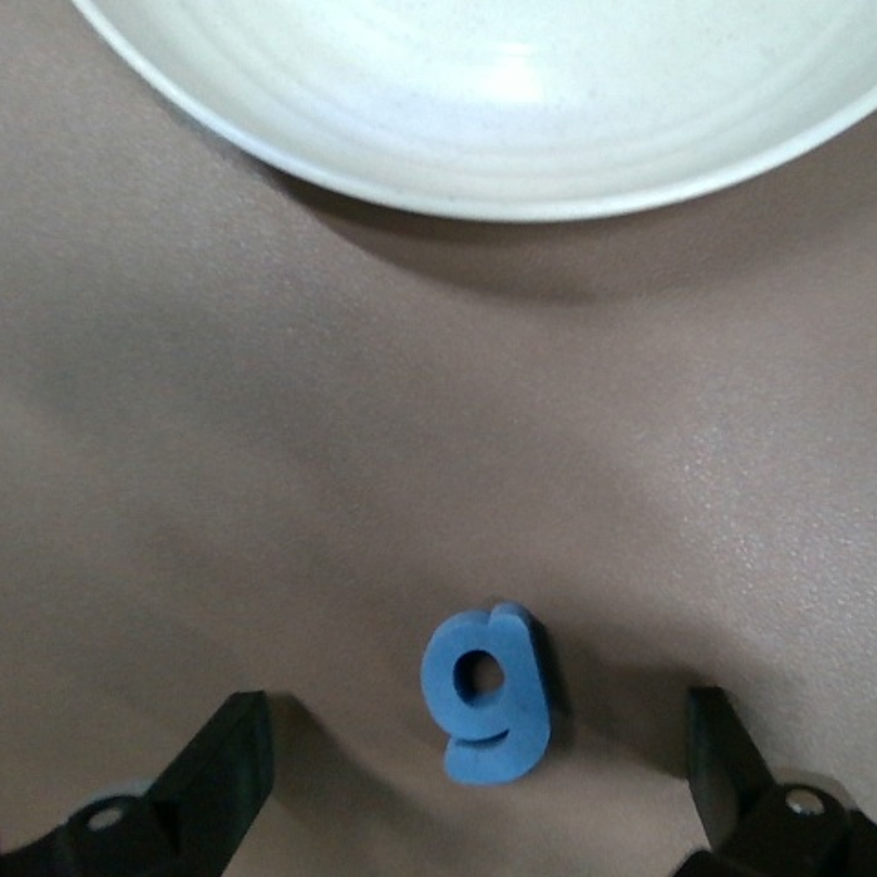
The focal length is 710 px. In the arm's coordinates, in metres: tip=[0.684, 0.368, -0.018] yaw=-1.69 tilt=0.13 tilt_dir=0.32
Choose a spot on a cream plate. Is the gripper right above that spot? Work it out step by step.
Cream plate: at (523, 110)
Where the gripper would land: (480, 698)
Error right in the picture: about 0.013 m
Error up in the picture: about 0.124 m
Picture right, in the arm's axes = (cos(yaw), sin(yaw)) = (cos(-1.69), sin(-1.69)) = (-0.119, -0.993)
Picture up, in the arm's axes = (-sin(yaw), cos(yaw)) = (0.993, -0.119)
Move = error right * picture right + error up * picture up = 0.013 * (-0.119, -0.993) + 0.124 * (0.993, -0.119) = (0.122, -0.028) m
Target = tip + move = (0.684, 0.368) + (0.122, -0.028) = (0.806, 0.340) m
Distance to move = sqrt(0.122^2 + (-0.028)^2) = 0.125 m
Lined up (within 0.02 m)? 0.125 >= 0.02, so no
